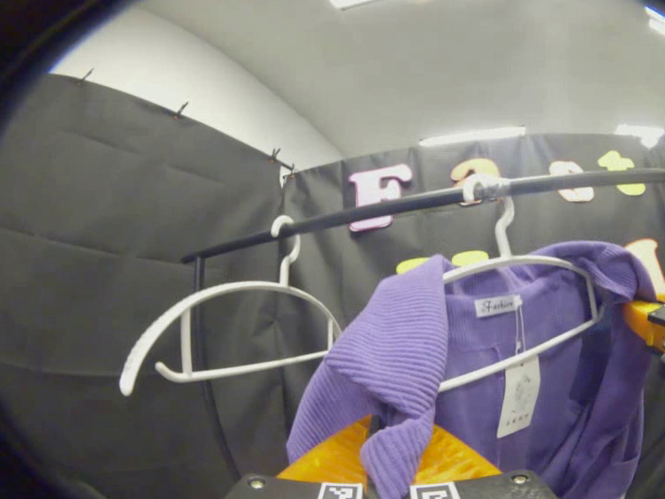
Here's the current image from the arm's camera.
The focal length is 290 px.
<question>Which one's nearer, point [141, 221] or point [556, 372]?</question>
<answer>point [556, 372]</answer>
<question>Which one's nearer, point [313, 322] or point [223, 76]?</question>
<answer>point [313, 322]</answer>
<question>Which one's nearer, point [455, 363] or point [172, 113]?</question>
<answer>point [455, 363]</answer>
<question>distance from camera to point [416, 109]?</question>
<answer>242.5 cm</answer>
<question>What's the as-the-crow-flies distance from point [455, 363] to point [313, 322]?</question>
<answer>89.0 cm</answer>
